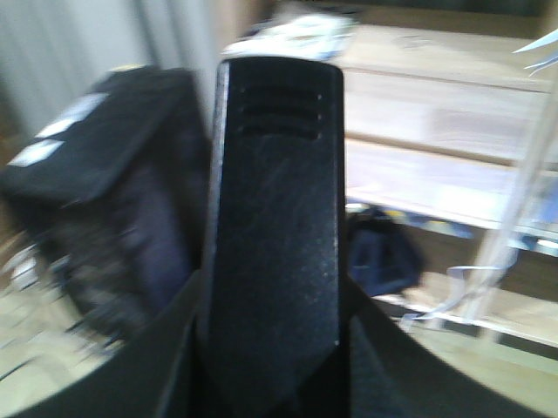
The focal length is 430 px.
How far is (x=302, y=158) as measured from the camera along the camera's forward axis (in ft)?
0.32

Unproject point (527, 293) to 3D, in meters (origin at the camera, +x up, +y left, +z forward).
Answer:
(-0.266, -0.666, 1.115)

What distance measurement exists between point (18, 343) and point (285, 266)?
1410 millimetres

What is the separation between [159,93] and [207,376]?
988mm

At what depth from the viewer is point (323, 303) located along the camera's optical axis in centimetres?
9.1

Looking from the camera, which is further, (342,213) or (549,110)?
(549,110)

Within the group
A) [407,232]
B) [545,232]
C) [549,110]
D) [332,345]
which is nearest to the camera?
[332,345]

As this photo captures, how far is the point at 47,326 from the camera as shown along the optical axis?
1259 mm

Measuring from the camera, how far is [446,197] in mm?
891

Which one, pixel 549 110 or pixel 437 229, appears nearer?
pixel 549 110

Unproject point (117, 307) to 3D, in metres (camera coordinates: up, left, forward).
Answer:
(-0.288, 0.371, 1.054)

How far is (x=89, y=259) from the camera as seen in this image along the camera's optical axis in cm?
93.1

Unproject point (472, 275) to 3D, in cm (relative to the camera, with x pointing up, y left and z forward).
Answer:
(-20.6, -48.9, 103.8)

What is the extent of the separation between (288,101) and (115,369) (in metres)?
0.07

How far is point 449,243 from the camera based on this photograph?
1.12 meters

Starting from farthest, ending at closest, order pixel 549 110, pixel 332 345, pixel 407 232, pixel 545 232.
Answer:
pixel 407 232 → pixel 545 232 → pixel 549 110 → pixel 332 345

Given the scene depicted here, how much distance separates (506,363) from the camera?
1.08 meters

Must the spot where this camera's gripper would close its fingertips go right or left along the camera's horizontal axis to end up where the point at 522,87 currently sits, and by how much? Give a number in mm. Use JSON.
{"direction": "right", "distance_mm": 404}

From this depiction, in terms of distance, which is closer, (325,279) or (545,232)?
(325,279)

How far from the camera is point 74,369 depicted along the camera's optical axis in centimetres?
115.3

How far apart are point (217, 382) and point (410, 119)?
0.77 m

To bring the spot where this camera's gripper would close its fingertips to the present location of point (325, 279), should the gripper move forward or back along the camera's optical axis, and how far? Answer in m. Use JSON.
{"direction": "back", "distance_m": 0.028}

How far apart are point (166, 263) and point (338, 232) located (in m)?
0.96

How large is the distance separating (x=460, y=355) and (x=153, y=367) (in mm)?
1224

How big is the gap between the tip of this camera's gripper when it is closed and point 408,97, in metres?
0.71

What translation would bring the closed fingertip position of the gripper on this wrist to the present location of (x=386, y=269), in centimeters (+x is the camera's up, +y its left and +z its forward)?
(-17.8, -30.7, 100.4)

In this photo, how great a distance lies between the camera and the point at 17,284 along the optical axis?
141.2cm
